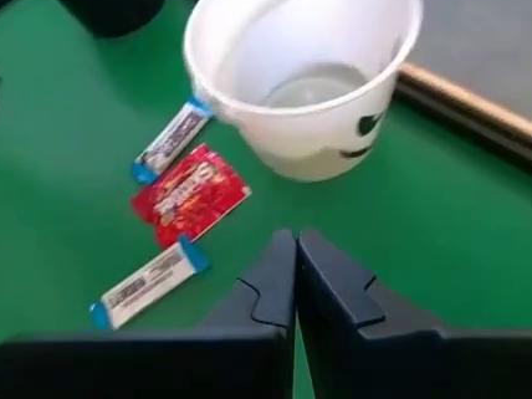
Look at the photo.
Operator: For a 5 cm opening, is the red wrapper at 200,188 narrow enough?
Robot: no
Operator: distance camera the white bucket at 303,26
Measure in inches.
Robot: about 13.1 in
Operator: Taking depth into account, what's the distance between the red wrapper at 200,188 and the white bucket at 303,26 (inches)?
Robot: about 6.2 in
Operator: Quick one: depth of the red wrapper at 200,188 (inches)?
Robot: about 13.2 in
